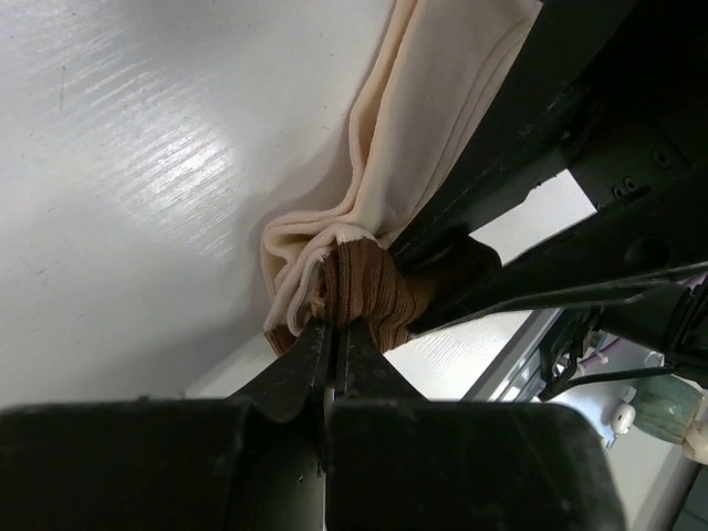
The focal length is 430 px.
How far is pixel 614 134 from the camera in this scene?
0.120 meters

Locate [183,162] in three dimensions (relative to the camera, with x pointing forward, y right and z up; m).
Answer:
(0.112, -0.045, 0.029)

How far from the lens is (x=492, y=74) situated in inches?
6.16

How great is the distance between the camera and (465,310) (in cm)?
12.9

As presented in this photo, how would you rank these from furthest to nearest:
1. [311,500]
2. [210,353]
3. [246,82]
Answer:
1. [210,353]
2. [246,82]
3. [311,500]

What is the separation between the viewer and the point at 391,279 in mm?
132

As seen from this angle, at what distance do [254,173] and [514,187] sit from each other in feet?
0.259

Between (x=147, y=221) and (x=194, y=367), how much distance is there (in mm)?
49

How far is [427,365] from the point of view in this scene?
236 mm

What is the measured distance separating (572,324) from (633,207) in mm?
317

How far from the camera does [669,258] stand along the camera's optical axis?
8.8 centimetres

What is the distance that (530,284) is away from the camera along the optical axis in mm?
112

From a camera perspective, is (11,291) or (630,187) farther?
(630,187)

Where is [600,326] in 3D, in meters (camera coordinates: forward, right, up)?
(0.394, 0.223, -0.051)

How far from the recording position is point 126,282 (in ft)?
0.369

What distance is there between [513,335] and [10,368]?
0.290 metres

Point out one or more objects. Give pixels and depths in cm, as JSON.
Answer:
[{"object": "sock", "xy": [426, 100], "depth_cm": 15.3}]

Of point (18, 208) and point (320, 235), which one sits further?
point (320, 235)
